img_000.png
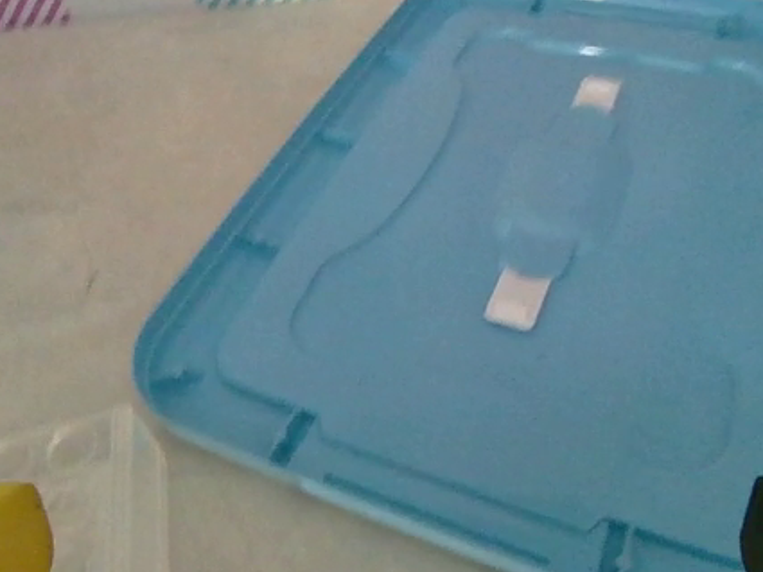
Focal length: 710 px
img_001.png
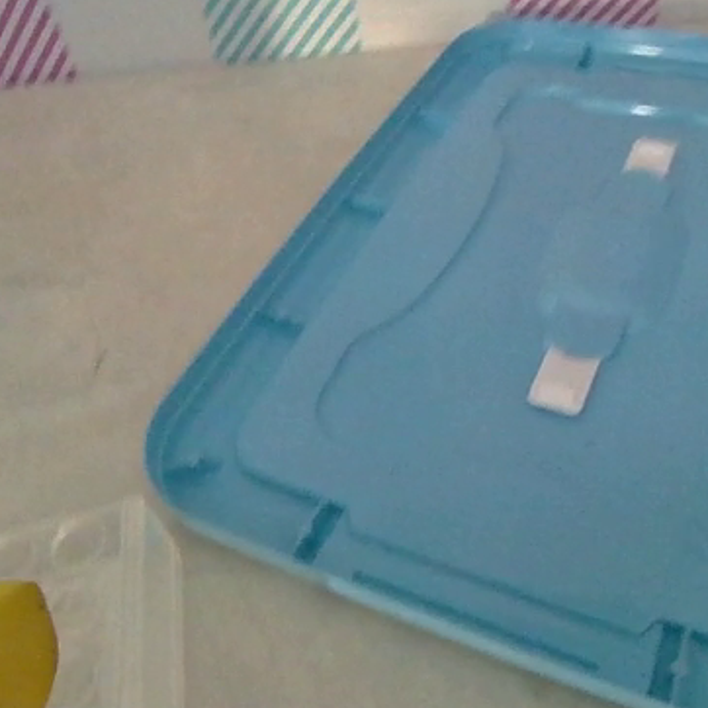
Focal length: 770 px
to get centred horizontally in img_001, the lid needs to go left.
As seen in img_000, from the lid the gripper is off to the left.
